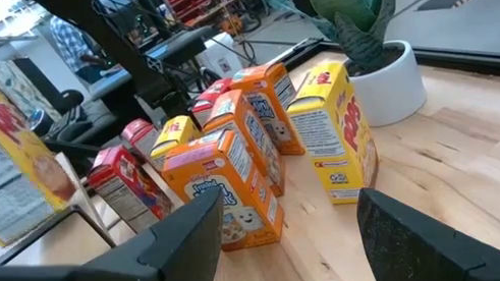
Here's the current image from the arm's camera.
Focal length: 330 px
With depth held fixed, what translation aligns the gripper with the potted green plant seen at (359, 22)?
Right by 0.102 m, up by 0.057 m
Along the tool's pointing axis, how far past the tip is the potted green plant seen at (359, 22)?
~0.313 m
